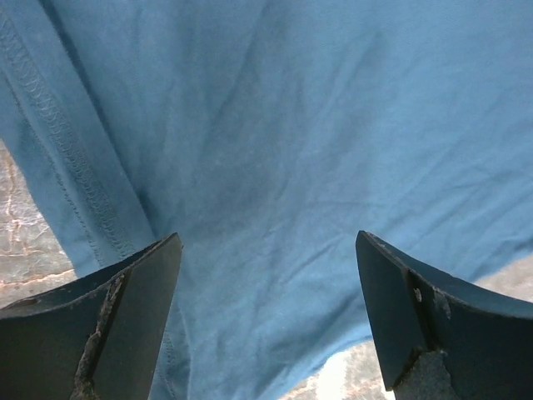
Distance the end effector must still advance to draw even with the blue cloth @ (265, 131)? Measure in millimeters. Looks like 50 mm.
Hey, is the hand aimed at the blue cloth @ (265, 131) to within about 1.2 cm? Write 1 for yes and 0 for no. 0
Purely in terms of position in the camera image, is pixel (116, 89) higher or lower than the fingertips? Pixel (116, 89) is higher in the camera image.
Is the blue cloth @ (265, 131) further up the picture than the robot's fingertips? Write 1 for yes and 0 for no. 1.
